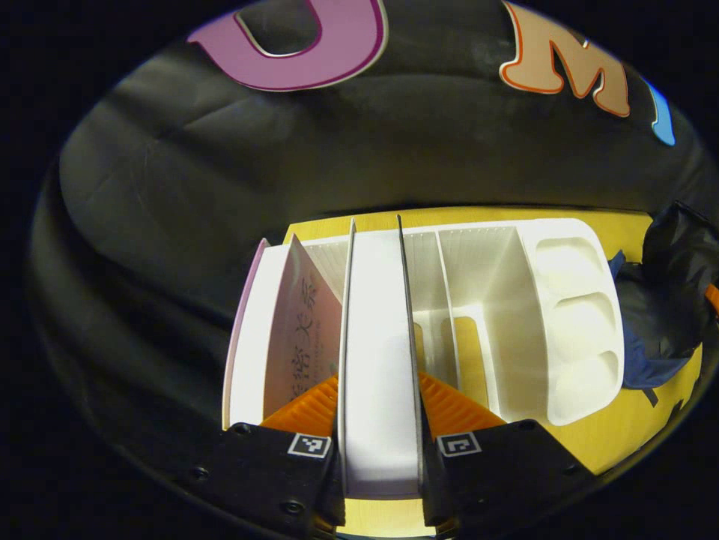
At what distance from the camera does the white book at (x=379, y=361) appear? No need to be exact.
It's roughly 11 cm from the lens.
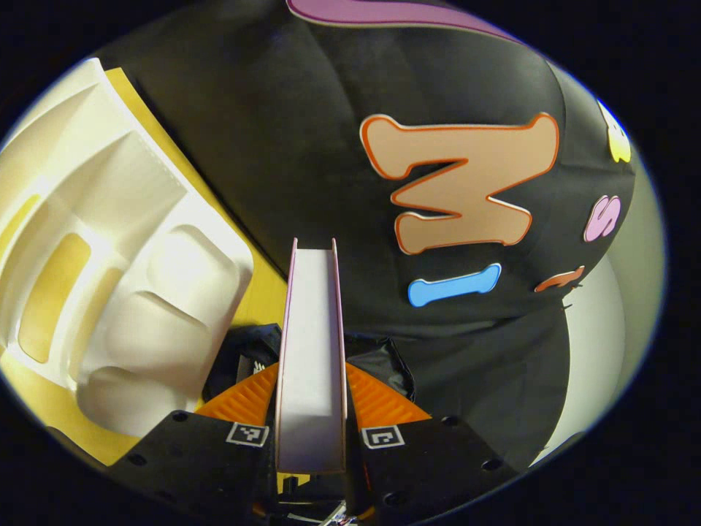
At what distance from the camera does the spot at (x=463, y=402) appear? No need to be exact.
It's roughly 85 cm from the lens.
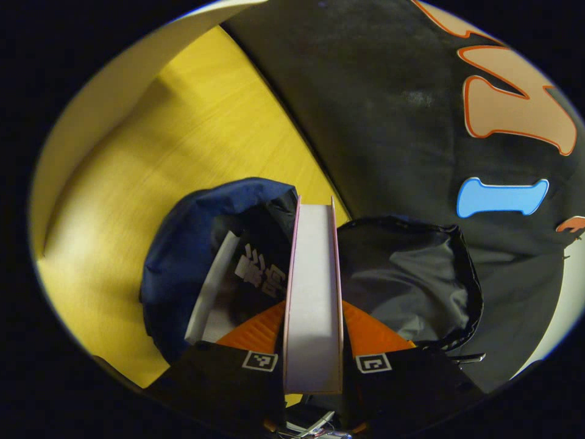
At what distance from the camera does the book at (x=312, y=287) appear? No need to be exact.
It's roughly 12 cm from the lens.
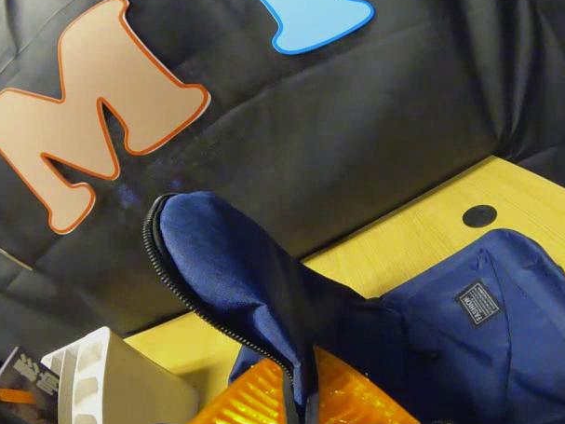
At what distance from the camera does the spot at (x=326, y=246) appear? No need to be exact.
It's roughly 52 cm from the lens.
